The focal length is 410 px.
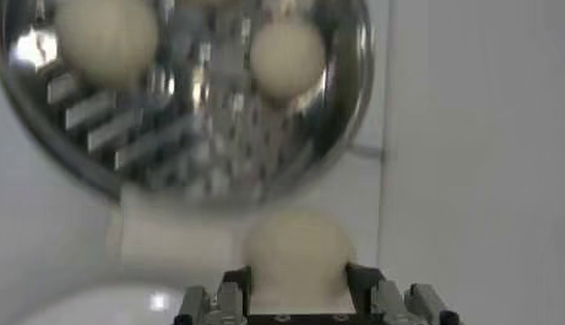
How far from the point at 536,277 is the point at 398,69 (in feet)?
1.232

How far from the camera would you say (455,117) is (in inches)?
21.70

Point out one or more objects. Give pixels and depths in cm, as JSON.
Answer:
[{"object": "steamer", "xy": [169, 68], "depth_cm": 35.4}]

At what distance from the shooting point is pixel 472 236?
48.3cm

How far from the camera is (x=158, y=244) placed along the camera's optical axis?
27.8cm

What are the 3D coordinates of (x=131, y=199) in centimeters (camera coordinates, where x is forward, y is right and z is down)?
(27.4, -10.3, 2.5)

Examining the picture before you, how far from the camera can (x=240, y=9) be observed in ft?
1.288

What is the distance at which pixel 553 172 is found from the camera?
42.7 cm

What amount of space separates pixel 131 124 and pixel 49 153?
0.065 meters

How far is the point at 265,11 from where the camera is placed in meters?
0.401

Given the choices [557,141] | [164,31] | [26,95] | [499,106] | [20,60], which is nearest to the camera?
[26,95]

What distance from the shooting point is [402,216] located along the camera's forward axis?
58.1cm

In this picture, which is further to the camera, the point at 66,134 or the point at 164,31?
the point at 164,31

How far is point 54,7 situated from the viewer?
0.321 meters

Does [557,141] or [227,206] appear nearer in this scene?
[227,206]

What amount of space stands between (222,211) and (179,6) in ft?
0.642

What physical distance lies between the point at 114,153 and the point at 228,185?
0.098 m

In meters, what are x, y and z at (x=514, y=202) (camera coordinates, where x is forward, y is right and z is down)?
(0.456, 0.265, 0.046)
